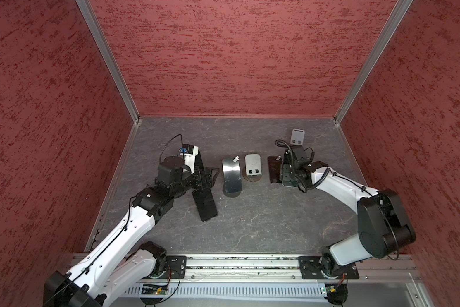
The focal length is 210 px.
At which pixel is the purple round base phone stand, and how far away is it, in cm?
(297, 138), 103.9 cm
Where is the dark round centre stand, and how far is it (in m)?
(233, 190), 0.885 m
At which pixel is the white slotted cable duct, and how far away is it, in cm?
(174, 290), 71.2 cm
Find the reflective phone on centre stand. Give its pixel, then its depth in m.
(232, 187), 0.889 m
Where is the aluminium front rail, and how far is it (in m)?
(201, 268), 0.766 m
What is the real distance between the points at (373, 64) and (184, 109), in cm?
97.0
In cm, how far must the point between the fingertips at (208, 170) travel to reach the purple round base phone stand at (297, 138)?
50.2
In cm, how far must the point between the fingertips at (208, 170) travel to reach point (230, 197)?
22.2
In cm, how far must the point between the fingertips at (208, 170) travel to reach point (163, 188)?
22.4
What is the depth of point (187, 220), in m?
0.86
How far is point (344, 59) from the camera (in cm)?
98.6
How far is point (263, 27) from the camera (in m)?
0.86
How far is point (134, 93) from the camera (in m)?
1.15
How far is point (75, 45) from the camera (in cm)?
77.6
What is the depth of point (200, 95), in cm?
114.4
